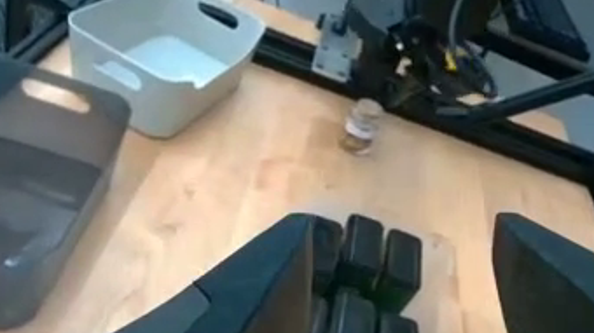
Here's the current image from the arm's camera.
Compared with point (331, 325), point (301, 152) is farther from the lens by 0.268 m.
Relative to the camera, point (551, 129) sits at a depth of 0.879 m.
The z-distance from the camera to point (219, 46) is 0.711 m.
Measured from the camera, point (488, 314) is 0.552 m away.
The depth of point (519, 330) is 0.090 m.
Point (81, 138) has a depth from the camera of 0.524 m.
